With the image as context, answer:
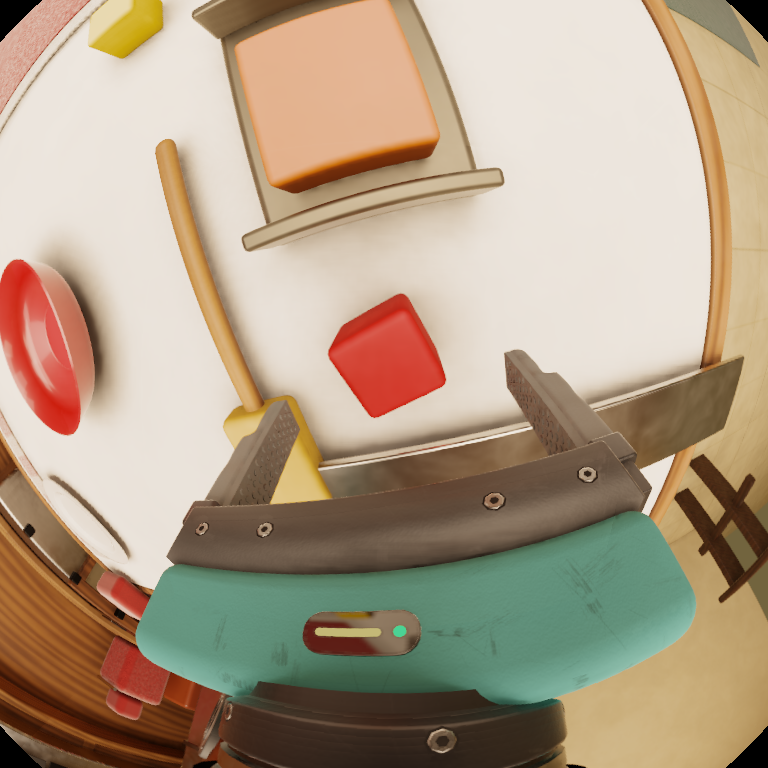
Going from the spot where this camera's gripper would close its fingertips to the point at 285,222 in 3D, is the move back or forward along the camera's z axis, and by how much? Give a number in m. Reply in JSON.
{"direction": "back", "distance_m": 0.027}

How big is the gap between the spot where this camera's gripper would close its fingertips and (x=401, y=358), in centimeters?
1.9

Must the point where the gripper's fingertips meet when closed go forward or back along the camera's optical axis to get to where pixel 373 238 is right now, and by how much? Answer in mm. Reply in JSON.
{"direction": "forward", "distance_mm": 23}

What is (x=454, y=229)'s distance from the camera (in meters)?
0.171

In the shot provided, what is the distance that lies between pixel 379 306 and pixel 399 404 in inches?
2.36

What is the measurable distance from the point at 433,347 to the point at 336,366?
0.058 meters

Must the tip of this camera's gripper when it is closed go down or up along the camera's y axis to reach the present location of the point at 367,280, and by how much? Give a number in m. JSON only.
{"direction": "up", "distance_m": 0.070}

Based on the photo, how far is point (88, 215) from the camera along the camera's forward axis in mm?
154

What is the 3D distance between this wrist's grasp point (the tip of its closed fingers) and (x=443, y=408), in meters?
0.087

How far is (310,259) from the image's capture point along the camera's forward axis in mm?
182

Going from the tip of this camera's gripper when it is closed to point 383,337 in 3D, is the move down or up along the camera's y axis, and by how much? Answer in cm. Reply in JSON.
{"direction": "up", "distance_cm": 2.8}

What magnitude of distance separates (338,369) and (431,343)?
0.057 metres

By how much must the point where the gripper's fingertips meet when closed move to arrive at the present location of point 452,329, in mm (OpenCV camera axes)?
(40, -41, 49)

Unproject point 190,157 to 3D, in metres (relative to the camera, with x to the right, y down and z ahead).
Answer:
(-0.135, -0.158, 0.145)

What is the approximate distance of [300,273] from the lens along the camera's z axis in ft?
0.612

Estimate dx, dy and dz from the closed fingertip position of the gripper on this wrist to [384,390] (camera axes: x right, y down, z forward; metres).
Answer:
(-0.005, -0.001, 0.015)

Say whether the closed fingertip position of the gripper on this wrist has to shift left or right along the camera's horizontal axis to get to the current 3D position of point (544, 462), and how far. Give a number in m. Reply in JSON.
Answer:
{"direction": "right", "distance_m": 0.029}

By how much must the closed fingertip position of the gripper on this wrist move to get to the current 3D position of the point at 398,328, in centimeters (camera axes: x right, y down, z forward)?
(0.1, -3.2, -0.2)

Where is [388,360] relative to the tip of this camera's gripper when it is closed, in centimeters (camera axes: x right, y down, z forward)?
(-0.3, -1.7, 0.6)

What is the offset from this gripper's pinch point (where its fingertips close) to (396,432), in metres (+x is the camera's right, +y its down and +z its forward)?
(0.004, 0.033, 0.089)
